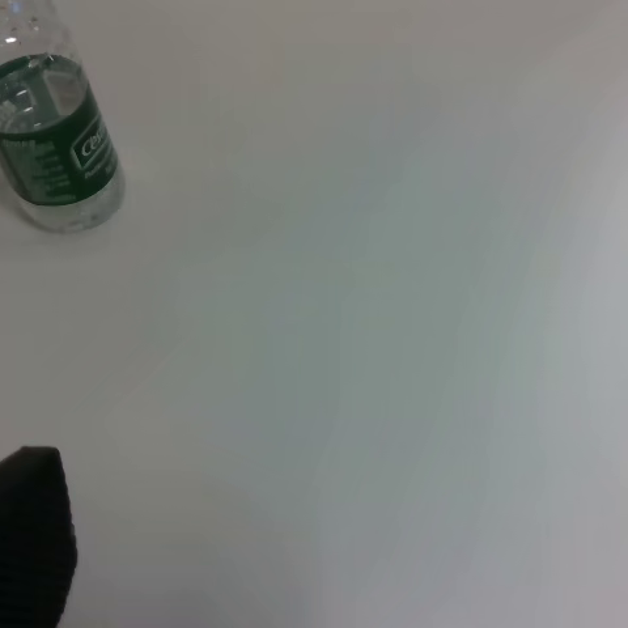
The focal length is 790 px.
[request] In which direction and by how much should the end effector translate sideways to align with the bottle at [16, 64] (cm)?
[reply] 16.5 centimetres left.
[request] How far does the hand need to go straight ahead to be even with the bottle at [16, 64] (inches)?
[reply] 11.3 inches.
